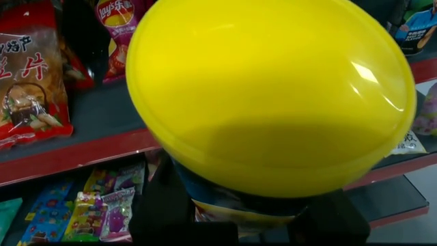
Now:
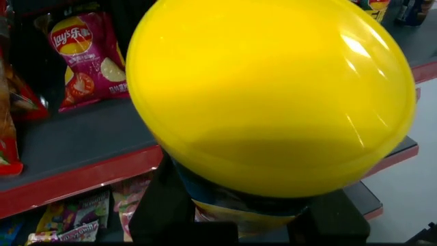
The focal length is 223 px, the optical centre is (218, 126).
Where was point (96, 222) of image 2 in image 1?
[133, 188]
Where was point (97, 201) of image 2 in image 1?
[134, 170]
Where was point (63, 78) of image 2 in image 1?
[107, 49]
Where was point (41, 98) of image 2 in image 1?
[88, 69]
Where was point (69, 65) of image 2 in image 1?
[112, 37]
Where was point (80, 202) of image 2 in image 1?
[120, 169]
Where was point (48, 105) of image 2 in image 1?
[94, 76]
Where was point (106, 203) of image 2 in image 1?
[141, 172]
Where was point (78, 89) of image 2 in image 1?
[120, 60]
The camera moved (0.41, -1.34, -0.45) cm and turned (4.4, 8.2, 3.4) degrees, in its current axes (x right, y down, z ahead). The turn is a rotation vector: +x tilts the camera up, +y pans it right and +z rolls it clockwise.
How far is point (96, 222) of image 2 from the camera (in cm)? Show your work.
Match in image 1: (133, 188)
Lens distortion: small
Corrected for the turn = (133, 188) rotated by (-4.4, -8.2, -3.4) degrees = (96, 218)
Disparity in y = 218 - 222 = -4 px, too small to triangulate
Depth by eye ≈ 65.6 cm
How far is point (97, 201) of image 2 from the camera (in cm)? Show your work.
Match in image 1: (134, 170)
Lens distortion: small
Corrected for the turn = (134, 170) rotated by (-4.4, -8.2, -3.4) degrees = (97, 198)
Disparity in y = 198 - 201 = -3 px, too small to triangulate
Depth by eye ≈ 73.2 cm
